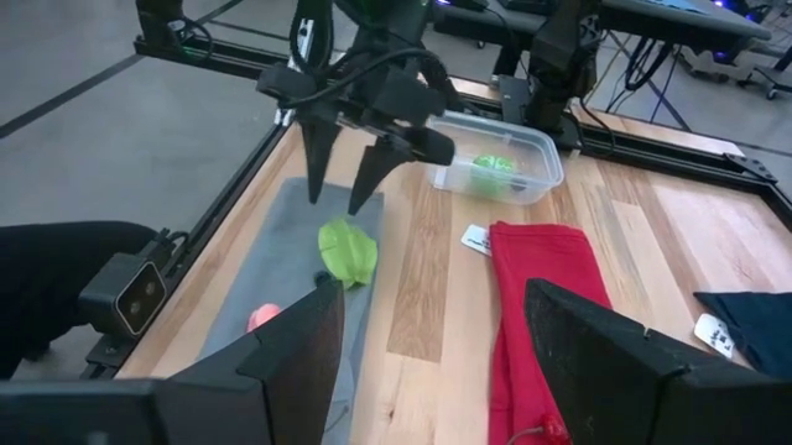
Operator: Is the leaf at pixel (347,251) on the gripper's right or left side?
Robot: Left, judging by the image.
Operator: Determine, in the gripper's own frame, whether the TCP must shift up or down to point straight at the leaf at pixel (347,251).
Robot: Shift down.
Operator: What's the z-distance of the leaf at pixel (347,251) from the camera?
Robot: Roughly 35.7 centimetres.
